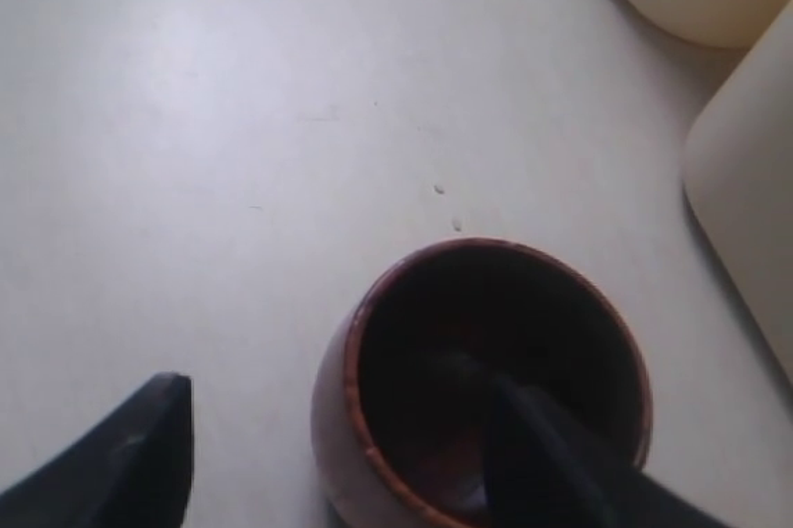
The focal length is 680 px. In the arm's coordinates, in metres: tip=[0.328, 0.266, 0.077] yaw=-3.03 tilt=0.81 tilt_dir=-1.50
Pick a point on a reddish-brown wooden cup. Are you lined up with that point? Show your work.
Reddish-brown wooden cup: at (384, 485)
Spot straight below the gripper: (335, 446)
Offset right in the image: about 0.009 m
Offset up in the image: about -0.008 m
Image right, in the arm's axes = (cos(yaw), sin(yaw)) = (cos(-3.03), sin(-3.03)) = (-0.994, -0.111)
Image up, in the arm's axes = (-sin(yaw), cos(yaw)) = (0.111, -0.994)
Move = offset right * image right + offset up * image up = 0.009 * (-0.994, -0.111) + (-0.008) * (0.111, -0.994) = (-0.010, 0.007) m
Target = tip + move = (0.328, 0.266) + (-0.010, 0.007) = (0.318, 0.273) m
Distance to move = sqrt((-0.010)^2 + 0.007^2) = 0.012 m
Lined up (within 0.02 m)? 0.012 < 0.02, so yes
